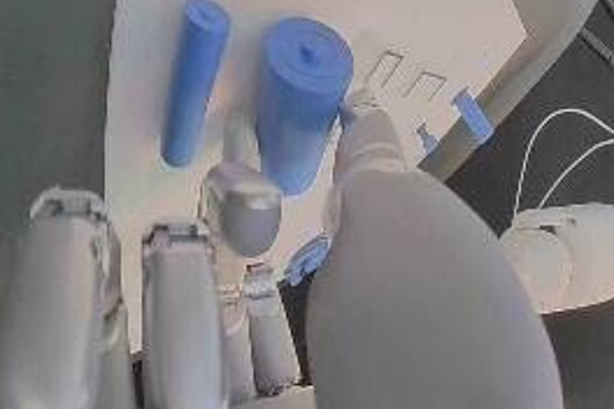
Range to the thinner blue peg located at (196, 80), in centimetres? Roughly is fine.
approx. 9 centimetres
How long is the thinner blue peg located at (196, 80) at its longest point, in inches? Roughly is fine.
approx. 2 inches
